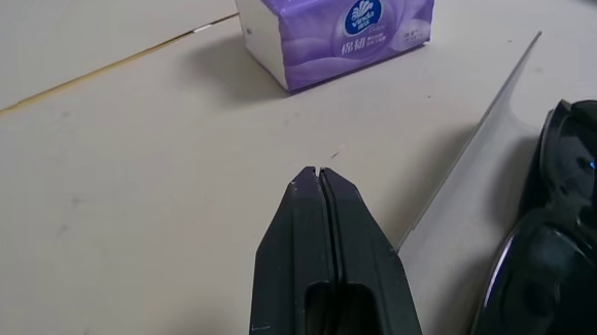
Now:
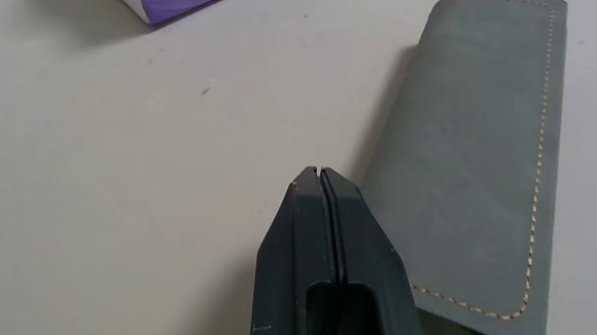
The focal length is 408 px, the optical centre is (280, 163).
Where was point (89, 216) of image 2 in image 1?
[230, 252]
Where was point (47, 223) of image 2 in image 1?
[196, 253]
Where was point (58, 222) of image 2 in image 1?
[204, 253]
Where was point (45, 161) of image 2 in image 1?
[196, 199]
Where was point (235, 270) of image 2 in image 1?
hidden
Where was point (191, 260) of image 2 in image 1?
hidden
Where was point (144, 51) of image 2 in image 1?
[281, 114]
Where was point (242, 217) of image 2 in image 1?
hidden
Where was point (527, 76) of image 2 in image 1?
out of view
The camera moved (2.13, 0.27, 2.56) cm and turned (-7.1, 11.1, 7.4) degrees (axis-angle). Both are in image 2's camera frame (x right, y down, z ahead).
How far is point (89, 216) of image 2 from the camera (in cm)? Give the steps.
In image 1: (230, 252)
Lens distortion: small
With the camera's turn undone = (230, 252) rotated by (7.1, -11.1, -7.4) degrees = (158, 214)
Shift in x = 158 - 89 = 69 px
Pixels from centre = 158 - 280 = -122 px
Depth = (focal length · move right - pixels from centre · move ahead) / shift = (408 · 2.13 - (-122) · 2.56) / 69 = (869.04 - (-312.32)) / 69 = 1181.36 / 69 = 17.1 cm
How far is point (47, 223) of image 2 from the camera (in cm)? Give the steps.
In image 1: (196, 253)
Lens distortion: small
With the camera's turn undone = (196, 253) rotated by (7.1, -11.1, -7.4) degrees = (122, 220)
Shift in x = 122 - 47 = 75 px
Pixels from centre = 122 - 280 = -158 px
Depth = (focal length · move right - pixels from centre · move ahead) / shift = (408 · 2.13 - (-158) · 2.56) / 75 = (869.04 - (-404.48)) / 75 = 1273.52 / 75 = 17.0 cm
